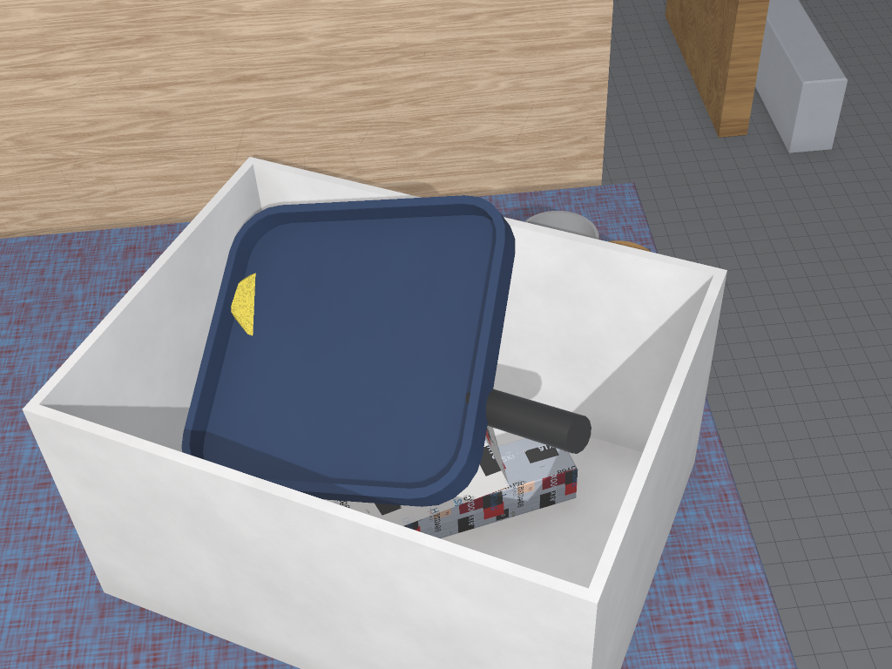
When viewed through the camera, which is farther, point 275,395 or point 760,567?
point 760,567

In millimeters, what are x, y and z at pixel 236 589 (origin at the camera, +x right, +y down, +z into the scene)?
(-149, 181, 829)

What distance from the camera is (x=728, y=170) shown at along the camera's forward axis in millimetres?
2775

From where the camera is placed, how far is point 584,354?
0.953 meters

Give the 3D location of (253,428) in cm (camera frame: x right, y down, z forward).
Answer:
(-13.9, 6.8, 84.6)

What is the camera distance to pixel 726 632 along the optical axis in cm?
88.3

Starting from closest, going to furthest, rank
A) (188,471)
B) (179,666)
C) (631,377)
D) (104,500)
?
(188,471)
(104,500)
(179,666)
(631,377)

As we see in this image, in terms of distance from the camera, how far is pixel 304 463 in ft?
2.679

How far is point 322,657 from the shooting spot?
0.847m

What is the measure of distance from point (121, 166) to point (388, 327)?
0.750 meters

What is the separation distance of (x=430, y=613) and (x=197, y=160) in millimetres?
875

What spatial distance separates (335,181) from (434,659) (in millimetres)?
385

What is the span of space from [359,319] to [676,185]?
201.8 cm

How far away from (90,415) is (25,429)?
0.256 m

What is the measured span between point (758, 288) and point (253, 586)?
1.866 m

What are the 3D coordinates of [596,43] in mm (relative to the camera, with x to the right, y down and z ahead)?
(179, -347, 1393)

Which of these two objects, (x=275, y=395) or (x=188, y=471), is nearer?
(x=188, y=471)

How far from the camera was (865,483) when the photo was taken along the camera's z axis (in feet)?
6.909

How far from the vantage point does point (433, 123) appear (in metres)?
1.451

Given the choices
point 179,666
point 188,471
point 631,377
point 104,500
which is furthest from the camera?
point 631,377

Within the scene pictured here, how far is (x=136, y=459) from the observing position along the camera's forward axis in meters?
0.759

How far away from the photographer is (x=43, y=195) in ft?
4.840

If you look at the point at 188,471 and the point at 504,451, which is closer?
the point at 188,471
